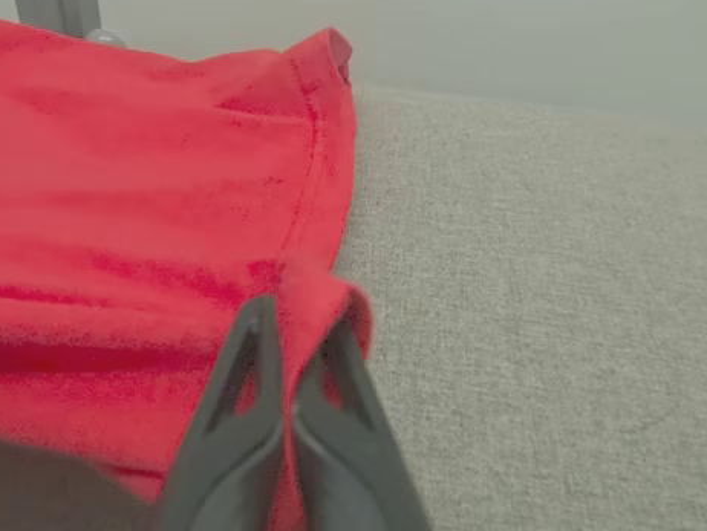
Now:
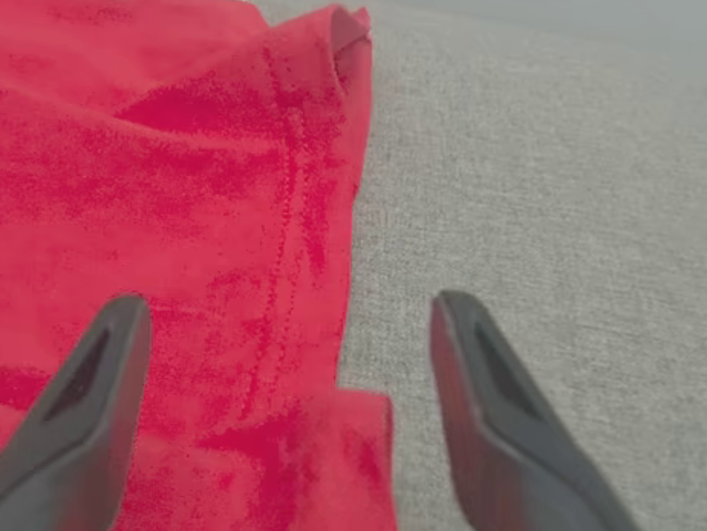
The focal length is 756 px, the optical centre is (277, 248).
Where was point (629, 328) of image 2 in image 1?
[567, 321]
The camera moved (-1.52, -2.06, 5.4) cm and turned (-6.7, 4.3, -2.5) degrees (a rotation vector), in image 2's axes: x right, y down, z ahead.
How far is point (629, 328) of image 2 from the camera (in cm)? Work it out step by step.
In image 1: (567, 321)
Lens distortion: small
Without the rotation = (567, 321) rotated by (6.7, -4.3, 2.5) degrees = (501, 243)
Disparity in x = 501 - 629 = -128 px
Pixels from centre = 501 - 277 = 224 px
Depth = (focal length * move right - pixels from centre * move ahead) / disparity = (756 * (-1.52) - 224 * 5.4) / (-128) = (-1149.12 - 1209.6) / (-128) = -2358.72 / (-128) = 18.4 cm
